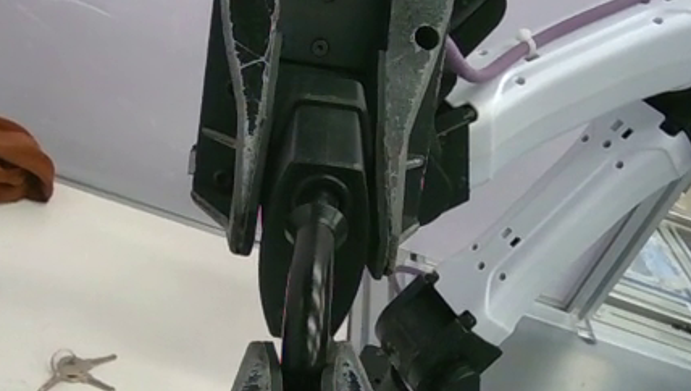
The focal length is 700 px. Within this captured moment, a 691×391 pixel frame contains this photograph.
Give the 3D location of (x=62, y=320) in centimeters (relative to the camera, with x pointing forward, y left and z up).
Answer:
(56.9, 23.9, -10.5)

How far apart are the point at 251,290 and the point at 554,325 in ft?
1.26

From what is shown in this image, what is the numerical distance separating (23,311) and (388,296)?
0.38 metres

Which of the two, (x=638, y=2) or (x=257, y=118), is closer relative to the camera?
(x=257, y=118)

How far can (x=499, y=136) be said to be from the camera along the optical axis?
0.39m

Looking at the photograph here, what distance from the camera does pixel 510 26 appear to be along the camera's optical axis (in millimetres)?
730

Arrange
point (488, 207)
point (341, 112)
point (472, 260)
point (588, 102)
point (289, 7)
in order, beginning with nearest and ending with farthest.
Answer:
point (341, 112), point (289, 7), point (588, 102), point (472, 260), point (488, 207)

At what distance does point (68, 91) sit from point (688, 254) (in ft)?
3.30

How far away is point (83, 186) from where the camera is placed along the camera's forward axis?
0.78 metres

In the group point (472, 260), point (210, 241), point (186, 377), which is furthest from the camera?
point (210, 241)

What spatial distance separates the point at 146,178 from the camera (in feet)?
2.70

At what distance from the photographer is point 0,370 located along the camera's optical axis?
0.50 m

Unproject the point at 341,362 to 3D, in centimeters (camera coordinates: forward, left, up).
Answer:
(12.4, 0.1, -3.0)

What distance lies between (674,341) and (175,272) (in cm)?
65.7

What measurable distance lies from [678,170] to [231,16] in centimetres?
37.7

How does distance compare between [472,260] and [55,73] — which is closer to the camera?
[472,260]

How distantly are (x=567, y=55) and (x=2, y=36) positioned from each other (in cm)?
61.2

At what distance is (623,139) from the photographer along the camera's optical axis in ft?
1.61

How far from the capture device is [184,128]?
0.79 m

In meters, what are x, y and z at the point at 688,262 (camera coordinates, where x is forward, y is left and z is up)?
(1.168, -0.566, -0.113)

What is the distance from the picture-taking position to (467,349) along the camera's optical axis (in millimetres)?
505

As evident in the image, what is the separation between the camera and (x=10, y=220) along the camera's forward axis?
65.6 cm

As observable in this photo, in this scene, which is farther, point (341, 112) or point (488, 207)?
point (488, 207)
